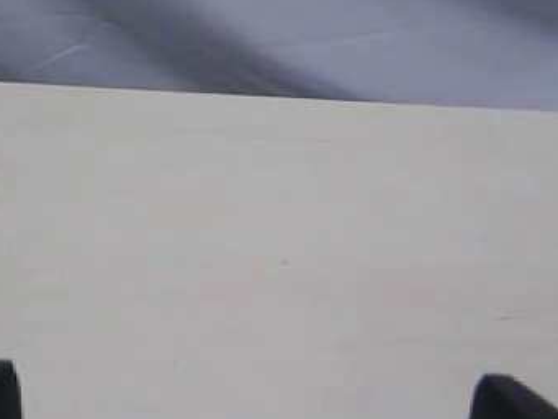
| estimated depth of the point at column 257, row 243 | 49.6 cm |
| estimated depth of the point at column 118, row 208 | 51.2 cm |
| estimated depth of the point at column 391, row 251 | 49.6 cm |
| estimated depth of the point at column 259, row 180 | 53.3 cm |
| estimated depth of the point at column 51, row 182 | 52.6 cm |
| estimated depth of the point at column 54, row 18 | 93.3 cm |
| sensor-to-point at column 231, row 408 distance | 41.8 cm |
| the point at column 259, row 180 to the point at column 118, row 208 straight line | 9.4 cm |
